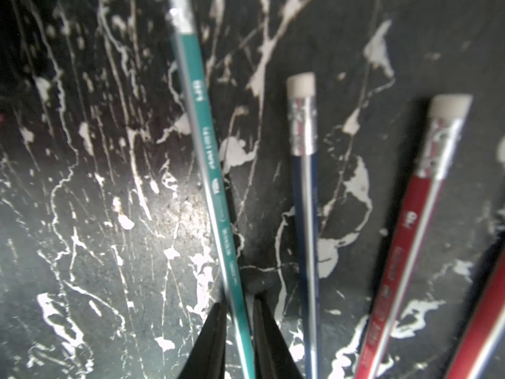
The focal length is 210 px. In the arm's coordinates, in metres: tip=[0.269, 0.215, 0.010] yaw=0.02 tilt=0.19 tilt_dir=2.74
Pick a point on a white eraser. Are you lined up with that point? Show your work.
White eraser: pixel (301, 82)
Where the gripper would land: (242, 313)
Gap right in the picture: about 0.016 m
Gap up in the picture: about 0.087 m
Picture right, in the arm's axes = (cos(yaw), sin(yaw)) = (cos(0.02), sin(0.02)) = (1.000, 0.020)
Picture up, in the arm's axes = (-sin(yaw), cos(yaw)) = (-0.020, 1.000)
Move = gap right * picture right + gap up * picture up = 0.016 * (1.000, 0.020) + 0.087 * (-0.020, 1.000) = (0.014, 0.087) m
Goal = tip + move = (0.269, 0.215) + (0.014, 0.087) = (0.283, 0.302) m
Length of the move = sqrt(0.014^2 + 0.087^2) = 0.088 m
Lined up (within 0.02 m)? 0.088 >= 0.02, so no
